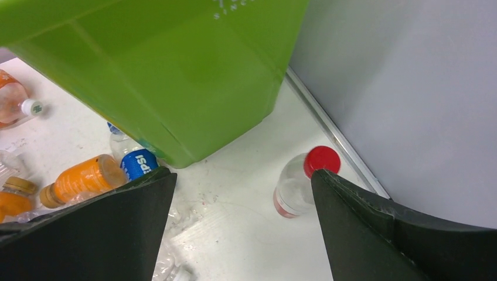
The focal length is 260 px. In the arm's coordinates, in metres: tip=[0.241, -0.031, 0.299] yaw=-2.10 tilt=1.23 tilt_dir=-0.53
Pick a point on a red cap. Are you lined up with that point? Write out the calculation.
Red cap: pixel (322, 158)
Going straight down, the gripper lands at: (244, 213)
Offset right in the picture: about 0.071 m
Offset up in the picture: about 0.030 m
Picture right, in the arm's axes = (cos(yaw), sin(yaw)) = (cos(-2.10), sin(-2.10)) = (-0.505, -0.863)
Picture up, in the arm's axes = (-sin(yaw), cos(yaw)) = (0.863, -0.505)
Move = offset right * picture right + offset up * picture up = 0.071 * (-0.505, -0.863) + 0.030 * (0.863, -0.505) = (-0.010, -0.076) m
New position = tip + move = (0.241, -0.031) + (-0.010, -0.076) = (0.231, -0.107) m
Length of the move = sqrt((-0.010)^2 + (-0.076)^2) = 0.077 m
Lined up (within 0.02 m)? 0.077 >= 0.02, so no
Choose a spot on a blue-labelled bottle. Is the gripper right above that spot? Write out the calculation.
Blue-labelled bottle: pixel (137, 159)
Going straight down, the gripper lands at: (244, 213)
Offset right in the picture: about -0.171 m
Offset up in the picture: about 0.079 m
Picture right, in the arm's axes = (cos(yaw), sin(yaw)) = (cos(-2.10), sin(-2.10)) = (-0.505, -0.863)
Picture up, in the arm's axes = (-sin(yaw), cos(yaw)) = (0.863, -0.505)
Move = offset right * picture right + offset up * picture up = -0.171 * (-0.505, -0.863) + 0.079 * (0.863, -0.505) = (0.155, 0.108) m
New position = tip + move = (0.241, -0.031) + (0.155, 0.108) = (0.396, 0.077) m
Length of the move = sqrt(0.155^2 + 0.108^2) = 0.189 m
Lined up (within 0.02 m)? 0.189 >= 0.02, so no
